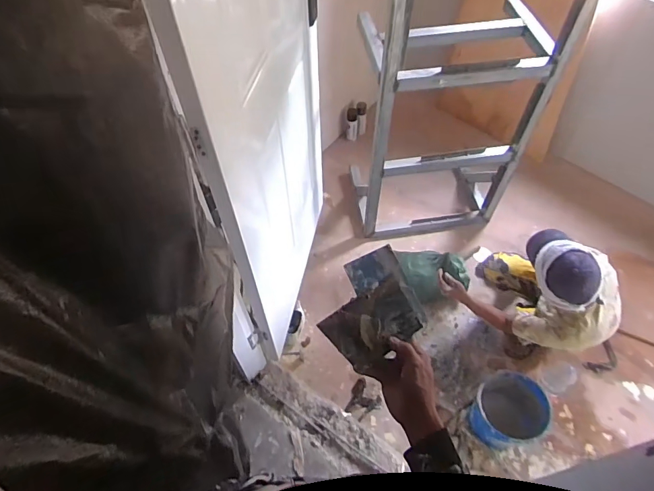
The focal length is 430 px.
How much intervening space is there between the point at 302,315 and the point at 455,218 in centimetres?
99.6

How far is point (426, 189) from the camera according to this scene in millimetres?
2496

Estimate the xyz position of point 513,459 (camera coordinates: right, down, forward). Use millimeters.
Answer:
(761, 872, 1735)

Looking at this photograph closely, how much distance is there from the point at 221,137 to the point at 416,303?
0.450 meters

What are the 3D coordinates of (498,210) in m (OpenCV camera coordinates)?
(0.886, -0.183, 2.203)

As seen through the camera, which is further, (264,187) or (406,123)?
(406,123)

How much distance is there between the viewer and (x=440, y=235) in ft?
7.514

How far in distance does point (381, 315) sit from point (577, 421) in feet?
5.611

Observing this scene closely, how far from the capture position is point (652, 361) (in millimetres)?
2167

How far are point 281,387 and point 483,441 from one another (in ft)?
2.861

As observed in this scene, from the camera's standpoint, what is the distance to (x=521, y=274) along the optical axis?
1.733 m

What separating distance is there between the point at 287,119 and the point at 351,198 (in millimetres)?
1137

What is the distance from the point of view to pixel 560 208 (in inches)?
97.79

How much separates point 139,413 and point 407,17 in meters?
1.320

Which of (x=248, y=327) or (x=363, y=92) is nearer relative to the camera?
(x=248, y=327)

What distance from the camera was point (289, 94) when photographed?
3.852 feet

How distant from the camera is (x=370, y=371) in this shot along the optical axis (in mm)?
650

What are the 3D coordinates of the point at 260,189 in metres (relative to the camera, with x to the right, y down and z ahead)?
(-0.165, -0.140, 1.066)

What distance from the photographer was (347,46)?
2330 millimetres

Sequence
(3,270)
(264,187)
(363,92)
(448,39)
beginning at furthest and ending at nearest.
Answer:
1. (363,92)
2. (448,39)
3. (264,187)
4. (3,270)

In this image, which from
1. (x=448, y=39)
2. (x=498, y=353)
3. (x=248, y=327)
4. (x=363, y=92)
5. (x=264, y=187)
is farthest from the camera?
(x=363, y=92)

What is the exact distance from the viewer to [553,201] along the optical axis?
2482 millimetres

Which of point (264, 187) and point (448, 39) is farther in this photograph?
point (448, 39)
